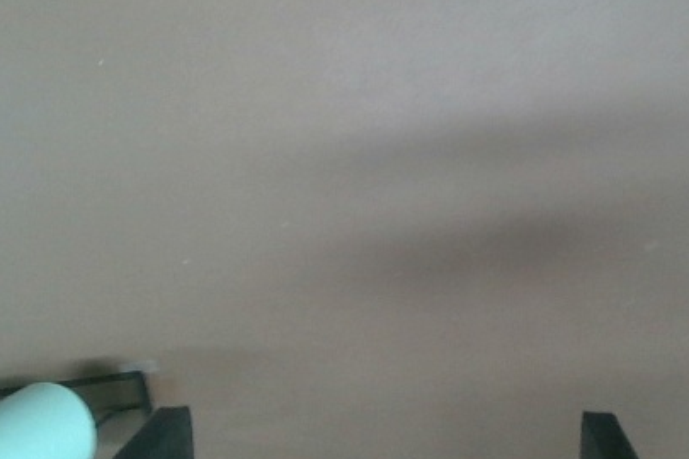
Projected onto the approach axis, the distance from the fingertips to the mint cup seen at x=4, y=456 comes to 23.0 cm.
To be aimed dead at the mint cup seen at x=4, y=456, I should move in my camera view down.
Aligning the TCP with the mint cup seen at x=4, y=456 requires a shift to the left.
